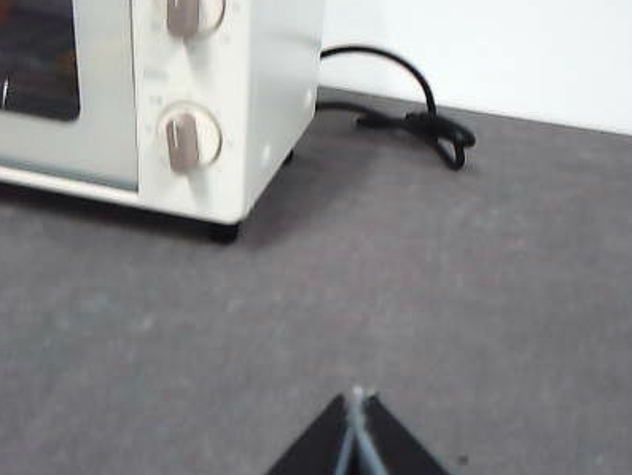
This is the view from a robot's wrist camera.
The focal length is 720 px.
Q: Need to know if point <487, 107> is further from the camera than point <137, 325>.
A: yep
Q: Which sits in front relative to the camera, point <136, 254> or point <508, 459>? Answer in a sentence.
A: Comparing point <136, 254> with point <508, 459>, the nearer to the camera is point <508, 459>.
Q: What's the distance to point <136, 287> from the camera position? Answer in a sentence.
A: Point <136, 287> appears at a camera distance of 41.5 cm.
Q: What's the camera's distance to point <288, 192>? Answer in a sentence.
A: Point <288, 192> has a depth from the camera of 55.2 cm.
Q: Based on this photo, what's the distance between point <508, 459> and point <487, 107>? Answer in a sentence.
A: From point <508, 459> to point <487, 107> it is 53.4 cm.
